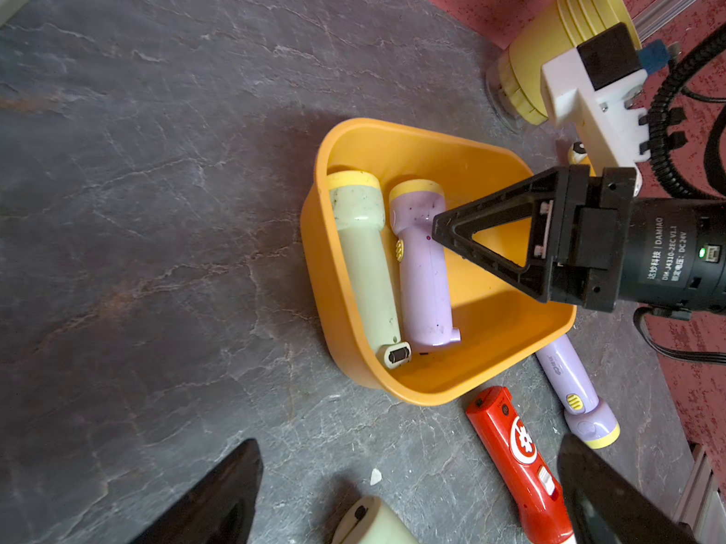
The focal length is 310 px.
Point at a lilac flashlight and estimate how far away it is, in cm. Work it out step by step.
Pixel: (418, 195)
Opposite edges: (414, 179), (433, 349)
Size in pixels = √((433 − 414)² + (349 − 179)²) = 171 px
Physical size ≈ 11.7 cm
Distance = focal length × physical size ÷ size in pixels = 310 × 11.7 ÷ 171 = 21.2 cm
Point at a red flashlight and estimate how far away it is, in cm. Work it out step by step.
Pixel: (535, 488)
Opposite edges: (505, 483), (545, 463)
Size in pixels = √((545 − 505)² + (483 − 463)²) = 45 px
Physical size ≈ 3.5 cm
Distance = focal length × physical size ÷ size in pixels = 310 × 3.5 ÷ 45 = 24.1 cm
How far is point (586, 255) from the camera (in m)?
0.15
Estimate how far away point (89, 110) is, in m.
0.16
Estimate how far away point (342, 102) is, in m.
0.27
